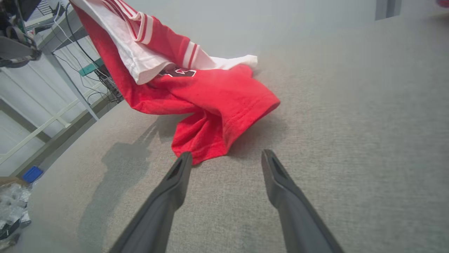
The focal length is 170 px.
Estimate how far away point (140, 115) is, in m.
0.38
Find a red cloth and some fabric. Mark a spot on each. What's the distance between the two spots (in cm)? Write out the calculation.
Red cloth: at (228, 100), depth ≈ 17.0 cm
Fabric: at (153, 48), depth ≈ 21.9 cm
Difference across the image ≈ 12.3 cm
Depth difference = 21.9 - 17.0 = 4.9 cm
Distance = √(difference across the image² + depth difference²) = √(12.3² + 4.9²) = 13.2 cm
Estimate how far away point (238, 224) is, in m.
0.15
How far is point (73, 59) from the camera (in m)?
1.87
